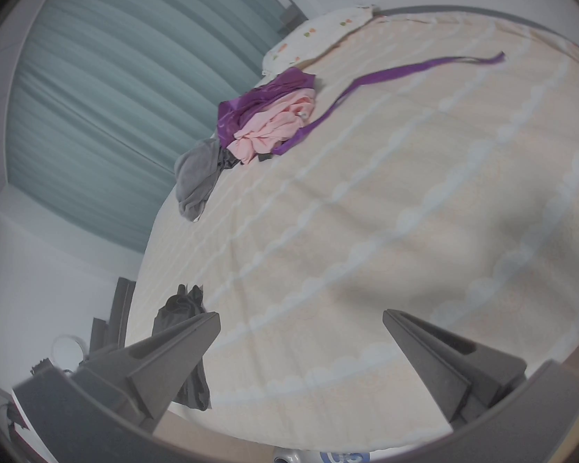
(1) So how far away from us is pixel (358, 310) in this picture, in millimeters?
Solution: 132
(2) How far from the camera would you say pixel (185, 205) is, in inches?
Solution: 18.5
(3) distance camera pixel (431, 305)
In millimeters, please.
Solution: 98
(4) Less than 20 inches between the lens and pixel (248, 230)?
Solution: yes
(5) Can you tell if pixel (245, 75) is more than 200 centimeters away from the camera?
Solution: no
